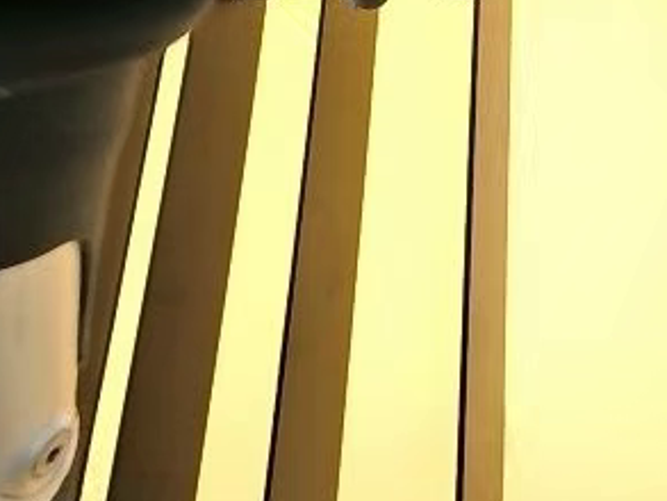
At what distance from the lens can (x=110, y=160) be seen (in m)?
0.072

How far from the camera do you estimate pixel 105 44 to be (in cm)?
6.0

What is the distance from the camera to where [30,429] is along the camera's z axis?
8.2 cm

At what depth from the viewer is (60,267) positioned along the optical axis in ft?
0.238

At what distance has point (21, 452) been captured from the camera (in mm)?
83
